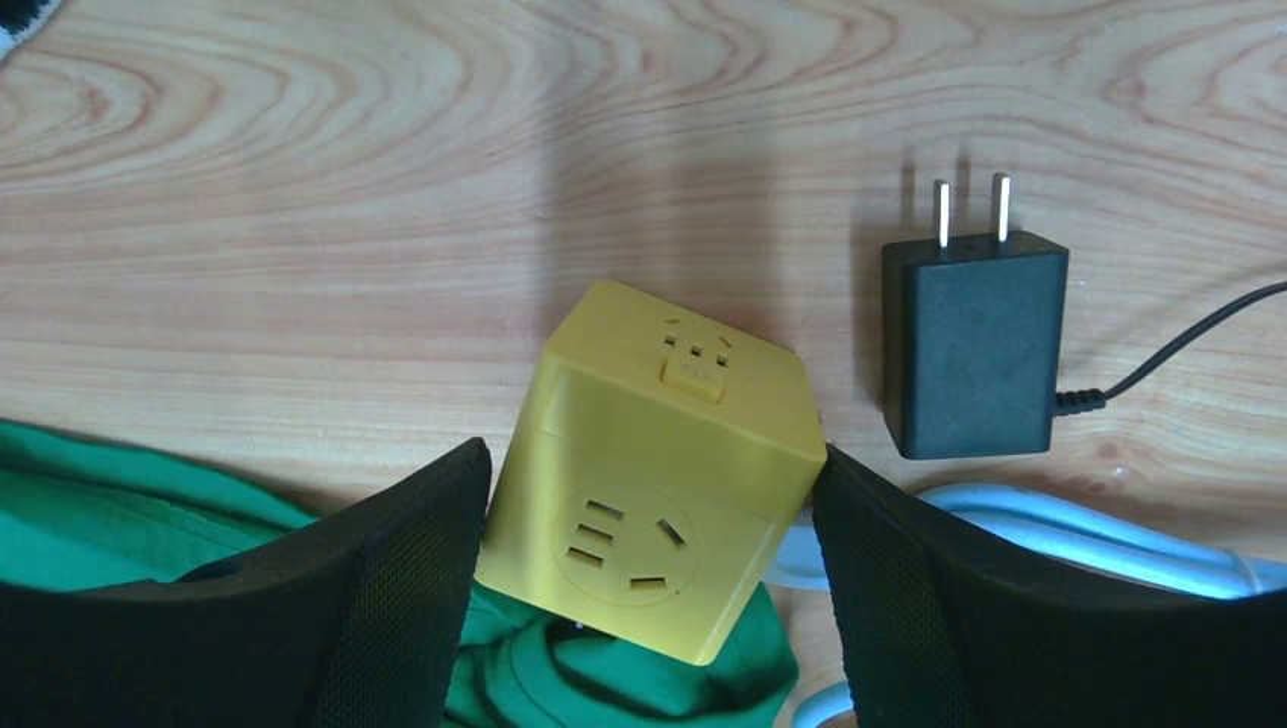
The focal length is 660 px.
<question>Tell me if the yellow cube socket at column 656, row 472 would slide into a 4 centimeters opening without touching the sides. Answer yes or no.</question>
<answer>no</answer>
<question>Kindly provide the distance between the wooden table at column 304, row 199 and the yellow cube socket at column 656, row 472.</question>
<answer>12.7 centimeters</answer>
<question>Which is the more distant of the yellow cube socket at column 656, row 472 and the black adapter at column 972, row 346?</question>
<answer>the black adapter</answer>
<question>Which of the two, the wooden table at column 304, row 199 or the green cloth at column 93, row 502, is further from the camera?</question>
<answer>the green cloth</answer>
